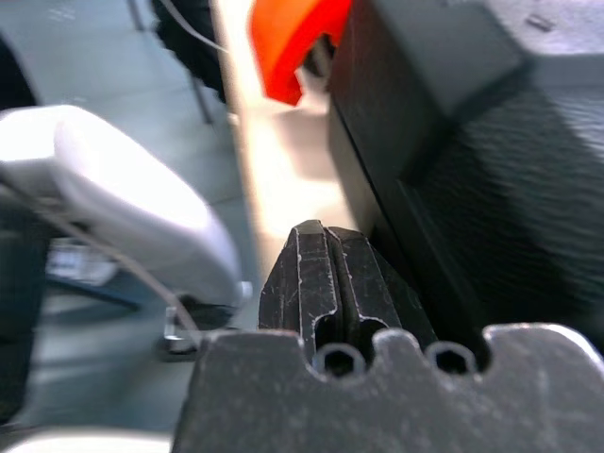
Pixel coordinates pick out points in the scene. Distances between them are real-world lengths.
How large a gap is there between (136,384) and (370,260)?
3.128ft

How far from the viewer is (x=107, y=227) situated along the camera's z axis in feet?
1.090

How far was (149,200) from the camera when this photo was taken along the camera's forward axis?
1.148 feet

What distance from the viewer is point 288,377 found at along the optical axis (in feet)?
0.144

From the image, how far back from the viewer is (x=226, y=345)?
0.156 ft

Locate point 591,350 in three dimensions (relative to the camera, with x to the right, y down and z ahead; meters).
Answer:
(0.038, 0.016, 0.048)

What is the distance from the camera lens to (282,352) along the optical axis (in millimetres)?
48

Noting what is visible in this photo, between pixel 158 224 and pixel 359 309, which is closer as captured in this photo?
pixel 359 309

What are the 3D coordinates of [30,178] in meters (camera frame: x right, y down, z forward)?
(-0.200, -0.034, 0.277)

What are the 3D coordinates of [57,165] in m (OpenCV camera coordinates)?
(-0.181, -0.044, 0.279)

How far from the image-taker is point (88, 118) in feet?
1.019

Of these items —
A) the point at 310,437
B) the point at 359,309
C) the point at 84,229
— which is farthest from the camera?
the point at 84,229

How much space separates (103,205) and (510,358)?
33.4 centimetres

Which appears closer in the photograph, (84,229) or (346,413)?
(346,413)

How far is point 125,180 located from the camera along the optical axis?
0.329 meters

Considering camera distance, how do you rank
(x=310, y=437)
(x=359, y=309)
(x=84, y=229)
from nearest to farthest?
(x=310, y=437)
(x=359, y=309)
(x=84, y=229)

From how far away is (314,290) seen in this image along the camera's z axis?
6.4 cm

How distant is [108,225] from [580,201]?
0.344m

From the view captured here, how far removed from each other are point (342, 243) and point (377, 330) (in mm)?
19

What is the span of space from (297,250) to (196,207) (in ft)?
1.194

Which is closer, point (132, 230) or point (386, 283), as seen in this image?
point (386, 283)

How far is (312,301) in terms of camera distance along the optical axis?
0.202 ft
